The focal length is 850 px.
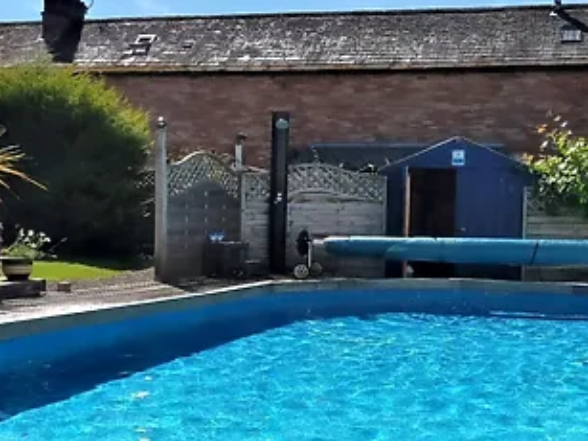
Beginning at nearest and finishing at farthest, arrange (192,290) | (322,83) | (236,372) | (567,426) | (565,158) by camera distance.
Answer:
(567,426) → (236,372) → (192,290) → (565,158) → (322,83)

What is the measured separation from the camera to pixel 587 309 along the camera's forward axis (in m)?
9.61

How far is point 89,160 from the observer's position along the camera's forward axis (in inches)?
566

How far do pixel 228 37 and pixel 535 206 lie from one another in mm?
9704

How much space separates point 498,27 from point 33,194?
9935mm

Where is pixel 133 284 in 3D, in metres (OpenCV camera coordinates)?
(-1.84, 0.74, 9.88)

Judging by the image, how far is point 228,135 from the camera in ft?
59.8

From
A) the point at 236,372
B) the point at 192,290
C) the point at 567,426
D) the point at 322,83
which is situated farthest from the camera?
the point at 322,83

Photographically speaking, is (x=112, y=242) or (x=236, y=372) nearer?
(x=236, y=372)

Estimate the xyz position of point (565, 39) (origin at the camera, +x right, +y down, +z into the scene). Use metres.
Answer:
(5.47, -3.63, 16.97)

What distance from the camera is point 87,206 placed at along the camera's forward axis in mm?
14187

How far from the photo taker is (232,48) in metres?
19.0

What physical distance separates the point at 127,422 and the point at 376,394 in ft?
5.61

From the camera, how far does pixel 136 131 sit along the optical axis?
48.8ft

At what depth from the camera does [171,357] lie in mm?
6946

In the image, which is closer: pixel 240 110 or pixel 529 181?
pixel 529 181

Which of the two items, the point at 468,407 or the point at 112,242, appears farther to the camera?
the point at 112,242

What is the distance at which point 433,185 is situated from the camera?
14.8 meters

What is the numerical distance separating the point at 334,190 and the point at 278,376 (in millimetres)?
6361

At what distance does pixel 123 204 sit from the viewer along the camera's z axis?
14.5 meters

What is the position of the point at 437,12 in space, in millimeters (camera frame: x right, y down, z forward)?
(3153, -4536, 18709)

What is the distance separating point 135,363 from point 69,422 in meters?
1.77

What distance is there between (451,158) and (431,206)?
9.14 feet
